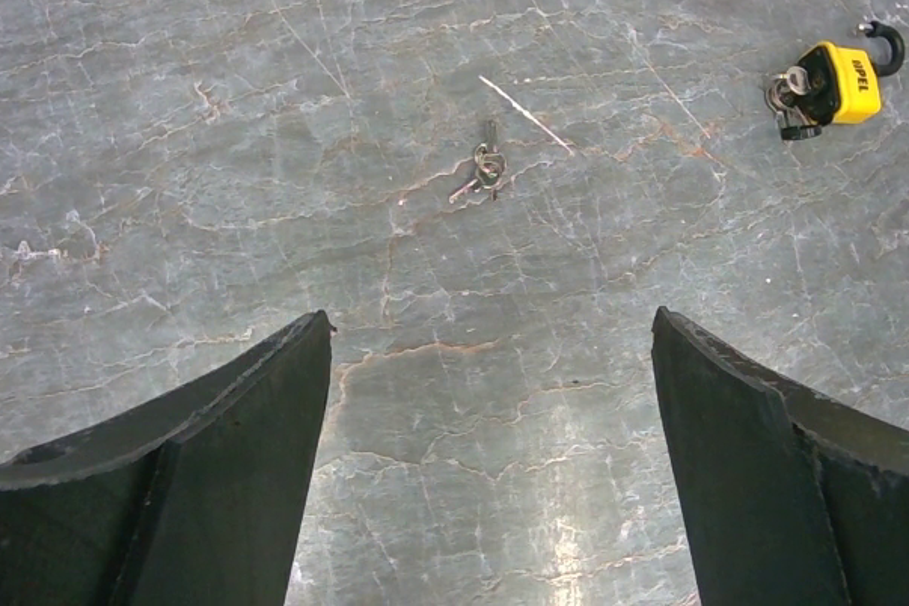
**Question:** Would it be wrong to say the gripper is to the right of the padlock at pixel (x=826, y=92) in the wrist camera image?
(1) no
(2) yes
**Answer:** 2

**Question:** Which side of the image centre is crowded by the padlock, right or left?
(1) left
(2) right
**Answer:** 2

